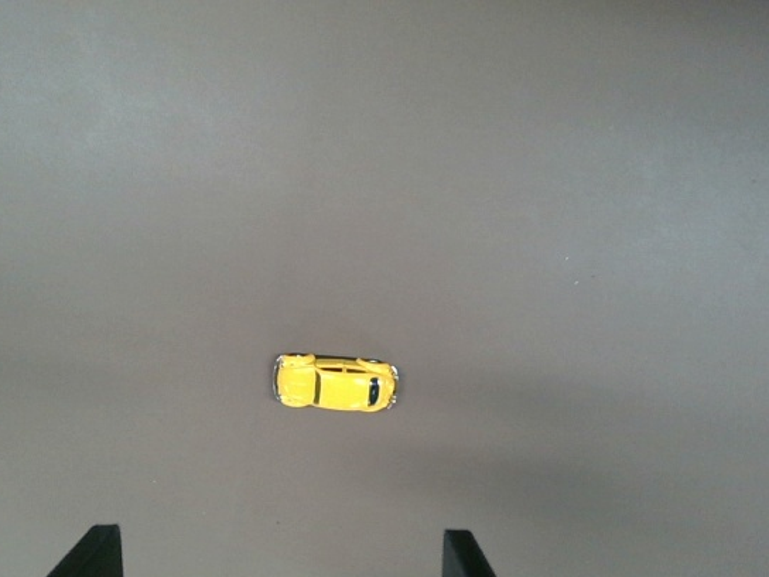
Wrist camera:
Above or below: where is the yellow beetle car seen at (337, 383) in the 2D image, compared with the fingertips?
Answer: above
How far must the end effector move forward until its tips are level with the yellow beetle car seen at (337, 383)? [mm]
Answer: 311 mm
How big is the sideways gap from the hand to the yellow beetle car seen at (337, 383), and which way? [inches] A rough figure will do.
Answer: right: 1 in
